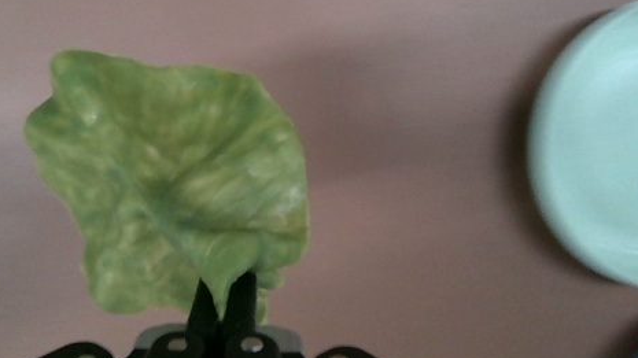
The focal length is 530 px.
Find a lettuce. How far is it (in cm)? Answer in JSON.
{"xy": [177, 176], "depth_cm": 15.6}
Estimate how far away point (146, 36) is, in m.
0.359
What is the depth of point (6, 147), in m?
0.359
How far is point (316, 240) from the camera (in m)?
0.372
